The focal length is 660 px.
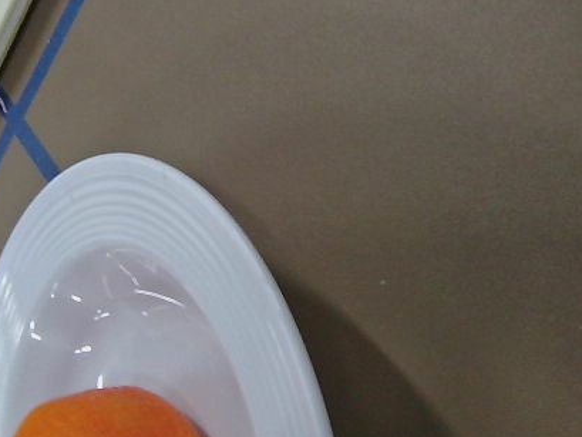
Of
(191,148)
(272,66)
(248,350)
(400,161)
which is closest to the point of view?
(248,350)

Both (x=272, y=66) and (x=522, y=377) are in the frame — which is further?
(x=272, y=66)

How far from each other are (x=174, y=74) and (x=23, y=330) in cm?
11.7

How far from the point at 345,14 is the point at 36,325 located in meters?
0.16

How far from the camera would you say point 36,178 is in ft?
1.01

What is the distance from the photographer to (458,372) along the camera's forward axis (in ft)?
0.62

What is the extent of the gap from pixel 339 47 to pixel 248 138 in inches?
1.82

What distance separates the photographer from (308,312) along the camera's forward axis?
218mm

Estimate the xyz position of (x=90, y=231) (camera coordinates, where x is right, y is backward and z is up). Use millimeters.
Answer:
(-69, -225, -4)

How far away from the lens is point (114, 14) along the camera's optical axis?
0.28 meters

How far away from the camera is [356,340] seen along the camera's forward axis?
20.8 cm

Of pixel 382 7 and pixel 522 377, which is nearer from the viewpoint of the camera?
pixel 522 377

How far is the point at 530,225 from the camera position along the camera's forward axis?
18.0cm

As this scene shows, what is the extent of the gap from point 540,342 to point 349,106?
3.53 inches

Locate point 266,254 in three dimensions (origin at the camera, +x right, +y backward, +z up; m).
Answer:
(-0.008, -0.229, -0.012)

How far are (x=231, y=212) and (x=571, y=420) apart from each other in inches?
4.92

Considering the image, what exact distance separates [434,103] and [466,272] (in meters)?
0.05

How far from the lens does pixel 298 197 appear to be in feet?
0.73

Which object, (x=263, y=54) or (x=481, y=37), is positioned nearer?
(x=481, y=37)

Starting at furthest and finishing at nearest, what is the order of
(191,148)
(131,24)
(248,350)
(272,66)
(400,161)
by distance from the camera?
(131,24)
(191,148)
(272,66)
(400,161)
(248,350)

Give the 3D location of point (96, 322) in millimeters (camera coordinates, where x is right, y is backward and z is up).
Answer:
(-72, -243, -38)

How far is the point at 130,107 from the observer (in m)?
0.27

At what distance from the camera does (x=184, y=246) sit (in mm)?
193
